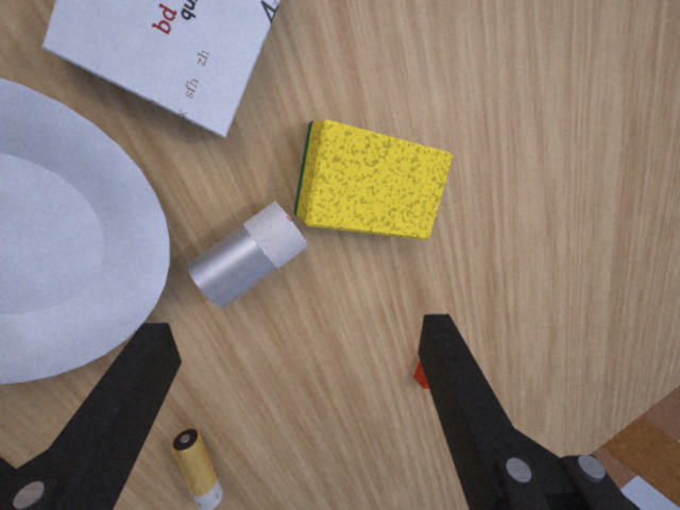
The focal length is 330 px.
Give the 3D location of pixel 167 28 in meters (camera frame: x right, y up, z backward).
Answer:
(-0.074, 0.097, -0.144)

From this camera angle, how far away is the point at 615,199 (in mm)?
339

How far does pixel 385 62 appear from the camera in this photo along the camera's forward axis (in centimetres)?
20.6

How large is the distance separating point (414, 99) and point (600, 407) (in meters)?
0.535

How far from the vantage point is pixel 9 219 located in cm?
15.9

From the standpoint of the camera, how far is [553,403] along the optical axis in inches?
16.91

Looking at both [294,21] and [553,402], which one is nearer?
[294,21]

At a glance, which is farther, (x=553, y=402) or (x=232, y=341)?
(x=553, y=402)

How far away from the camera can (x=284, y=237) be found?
0.603 feet

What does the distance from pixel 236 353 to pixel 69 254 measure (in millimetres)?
114

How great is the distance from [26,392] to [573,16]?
0.437 meters

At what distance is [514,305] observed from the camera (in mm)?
334

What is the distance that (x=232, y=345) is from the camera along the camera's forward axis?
0.230 metres

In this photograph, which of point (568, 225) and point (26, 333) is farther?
point (568, 225)

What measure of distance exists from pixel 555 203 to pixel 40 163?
36.9 centimetres

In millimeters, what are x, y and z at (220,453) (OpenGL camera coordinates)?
(-91, -152, -256)

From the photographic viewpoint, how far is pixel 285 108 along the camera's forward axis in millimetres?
193
